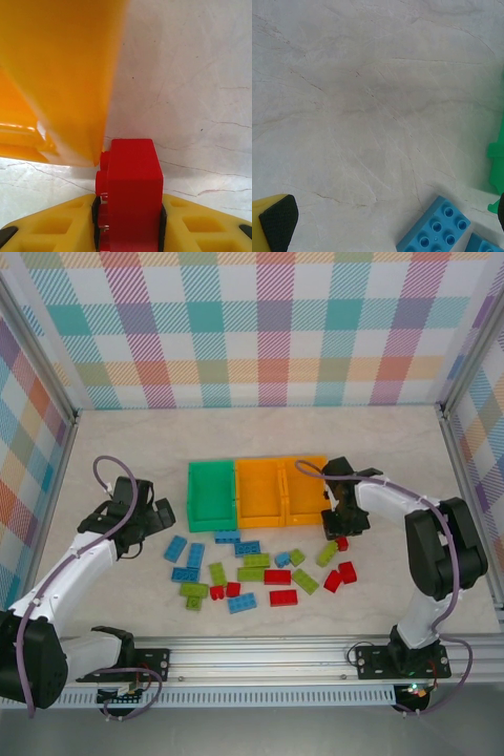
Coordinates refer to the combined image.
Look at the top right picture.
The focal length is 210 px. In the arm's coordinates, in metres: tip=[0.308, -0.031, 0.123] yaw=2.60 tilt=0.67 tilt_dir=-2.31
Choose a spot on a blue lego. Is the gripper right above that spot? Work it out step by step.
Blue lego: pixel (435, 230)
Where the gripper would land: (379, 185)
Gap right in the picture ≈ 0.047 m
Gap up in the picture ≈ -0.036 m
Picture right, in the arm's axes = (cos(yaw), sin(yaw)) = (cos(2.60), sin(2.60)) = (-0.857, 0.516)
Picture up, in the arm's axes = (-sin(yaw), cos(yaw)) = (-0.516, -0.857)
Move = gap right × picture right + gap up × picture up = 0.047 × (-0.857, 0.516) + (-0.036) × (-0.516, -0.857) = (-0.022, 0.055) m
Goal = tip + move = (0.308, -0.031) + (-0.022, 0.055) = (0.286, 0.024) m
Distance to move = √((-0.022)² + 0.055²) = 0.059 m
Lined up (within 0.02 m)? 0.059 ≥ 0.02, so no
